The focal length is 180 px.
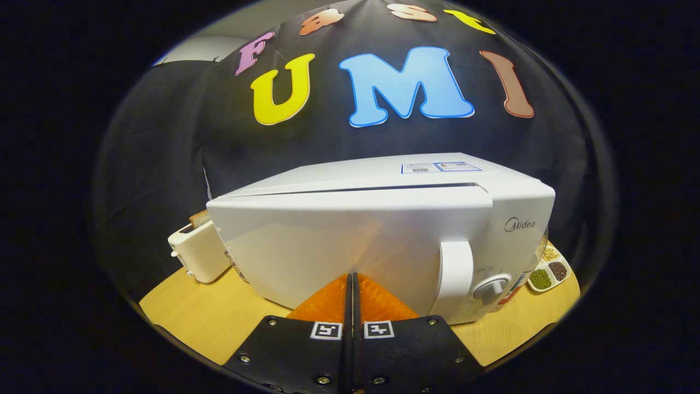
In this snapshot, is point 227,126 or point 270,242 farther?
point 227,126

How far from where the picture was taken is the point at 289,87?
47.0 cm

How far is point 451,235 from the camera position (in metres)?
0.100

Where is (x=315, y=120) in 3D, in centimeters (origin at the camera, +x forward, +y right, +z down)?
(48.9, -12.0, -29.7)

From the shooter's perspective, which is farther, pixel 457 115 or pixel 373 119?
pixel 373 119

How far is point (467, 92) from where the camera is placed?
31.0cm

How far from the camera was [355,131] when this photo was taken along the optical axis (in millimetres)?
470

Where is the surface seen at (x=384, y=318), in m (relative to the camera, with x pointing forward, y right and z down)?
(0.078, 0.016, 0.072)

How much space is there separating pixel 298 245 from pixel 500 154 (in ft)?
1.709

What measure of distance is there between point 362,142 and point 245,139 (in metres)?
0.484

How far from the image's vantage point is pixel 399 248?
0.378ft

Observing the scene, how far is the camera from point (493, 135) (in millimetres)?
334

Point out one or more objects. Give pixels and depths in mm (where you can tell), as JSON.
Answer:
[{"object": "Midea-branded microwave", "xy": [383, 235], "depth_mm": 114}, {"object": "pale wood-grain table", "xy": [219, 312]}]

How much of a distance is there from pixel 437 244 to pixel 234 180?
82.7 centimetres

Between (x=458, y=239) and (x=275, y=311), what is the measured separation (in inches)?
13.25

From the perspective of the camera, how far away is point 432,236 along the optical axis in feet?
0.341

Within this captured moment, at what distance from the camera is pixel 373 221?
0.111 meters

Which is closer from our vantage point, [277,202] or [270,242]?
[277,202]
